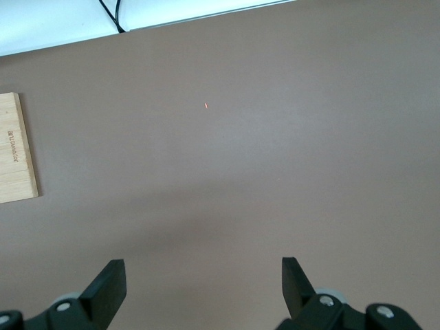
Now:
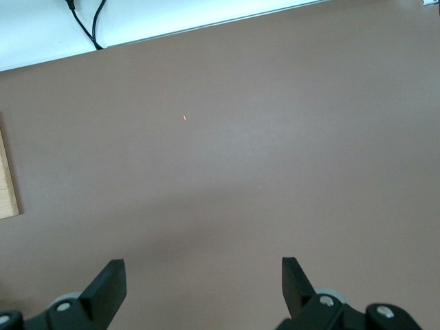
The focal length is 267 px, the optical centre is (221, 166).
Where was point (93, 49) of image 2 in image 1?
[116, 32]
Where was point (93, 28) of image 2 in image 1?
[117, 10]
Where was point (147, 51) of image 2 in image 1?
[170, 35]
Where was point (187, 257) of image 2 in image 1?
[203, 246]
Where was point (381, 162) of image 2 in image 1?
[405, 158]
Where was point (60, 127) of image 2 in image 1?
[81, 111]
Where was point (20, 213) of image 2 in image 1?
[39, 195]
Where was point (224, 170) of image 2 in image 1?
[244, 160]
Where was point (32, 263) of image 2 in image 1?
[50, 245]
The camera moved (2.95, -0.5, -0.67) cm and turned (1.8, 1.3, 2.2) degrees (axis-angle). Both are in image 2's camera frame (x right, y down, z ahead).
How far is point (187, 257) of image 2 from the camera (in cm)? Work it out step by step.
Match in image 1: (203, 246)
Lens distortion: small
With the camera's turn undone = (203, 246) rotated by (-1.8, -1.3, -2.2) degrees = (200, 256)
Disparity in x = 200 - 187 = 13 px
Pixels from centre = 200 - 221 = -21 px
Depth = (focal length · move right - pixels from centre · move ahead) / disparity = (267 · 2.95 - (-21) · (-0.67)) / 13 = (787.65 - 14.07) / 13 = 773.58 / 13 = 59.5 cm
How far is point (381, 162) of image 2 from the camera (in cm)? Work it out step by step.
Match in image 1: (405, 158)
Lens distortion: small
With the camera's turn undone = (405, 158) rotated by (-1.8, -1.3, -2.2) degrees = (396, 160)
Disparity in x = 396 - 381 = 15 px
Pixels from centre = 396 - 221 = 175 px
Depth = (focal length · move right - pixels from centre · move ahead) / disparity = (267 · 2.95 - 175 · (-0.67)) / 15 = (787.65 - (-117.25)) / 15 = 904.9 / 15 = 60.3 cm
